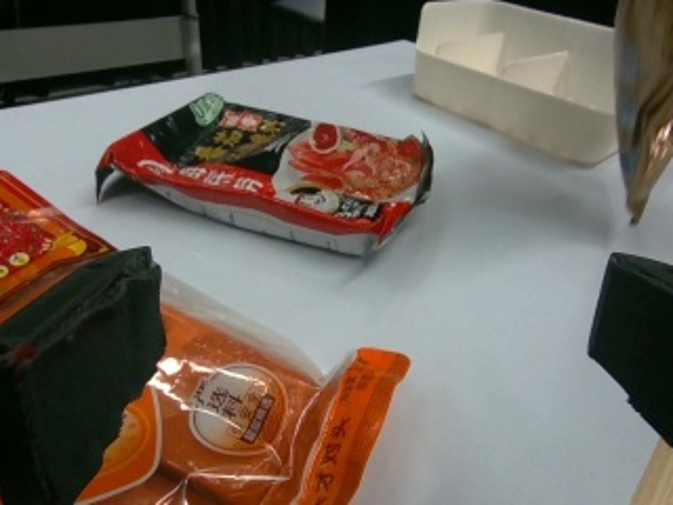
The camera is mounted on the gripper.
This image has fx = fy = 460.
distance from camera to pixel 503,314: 0.246 meters
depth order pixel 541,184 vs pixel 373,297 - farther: pixel 541,184
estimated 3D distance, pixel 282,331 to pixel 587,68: 0.454 meters
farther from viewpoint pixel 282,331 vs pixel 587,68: pixel 587,68
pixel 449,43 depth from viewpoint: 0.476 meters
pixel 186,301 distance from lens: 0.223 meters
